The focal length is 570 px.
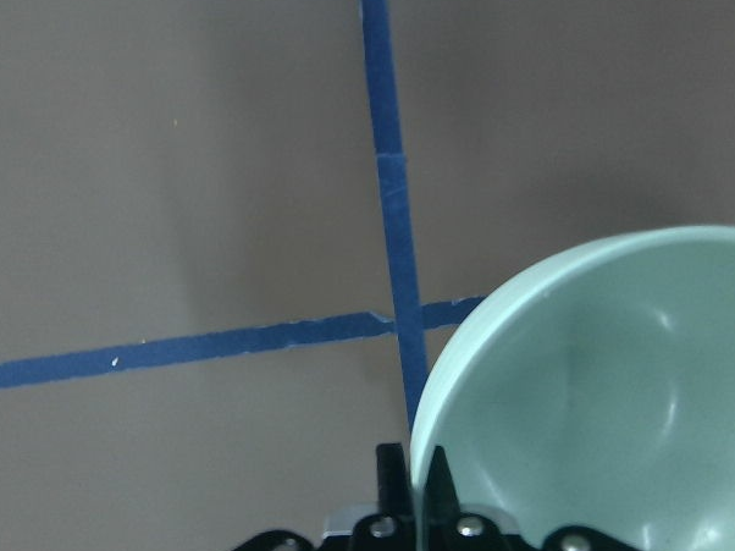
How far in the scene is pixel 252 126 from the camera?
0.197 metres

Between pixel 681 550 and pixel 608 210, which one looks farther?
pixel 608 210

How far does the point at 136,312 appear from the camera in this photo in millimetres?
204

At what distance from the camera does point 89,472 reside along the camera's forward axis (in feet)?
0.693

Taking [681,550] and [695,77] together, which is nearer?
[681,550]

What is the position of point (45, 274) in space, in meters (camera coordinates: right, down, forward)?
(-0.114, 0.000, 0.200)

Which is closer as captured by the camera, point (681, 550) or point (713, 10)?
point (681, 550)

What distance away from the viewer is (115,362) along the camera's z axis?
206mm

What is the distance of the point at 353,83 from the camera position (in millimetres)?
197

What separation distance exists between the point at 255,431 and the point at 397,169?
0.110 meters

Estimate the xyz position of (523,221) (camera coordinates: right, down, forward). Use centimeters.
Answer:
(5.7, -2.0, 20.7)

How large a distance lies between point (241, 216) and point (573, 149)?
0.122 meters

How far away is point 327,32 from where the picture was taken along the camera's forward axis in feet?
0.635

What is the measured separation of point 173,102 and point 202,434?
120mm

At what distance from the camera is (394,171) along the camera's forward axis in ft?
0.662

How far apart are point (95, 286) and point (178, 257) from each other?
31 mm

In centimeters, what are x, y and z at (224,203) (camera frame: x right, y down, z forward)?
(-5.1, -2.6, 20.0)

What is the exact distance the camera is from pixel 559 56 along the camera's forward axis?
19.9 centimetres

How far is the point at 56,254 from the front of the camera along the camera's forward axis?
200mm

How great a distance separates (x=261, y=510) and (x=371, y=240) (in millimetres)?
112

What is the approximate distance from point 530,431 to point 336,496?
0.078 metres
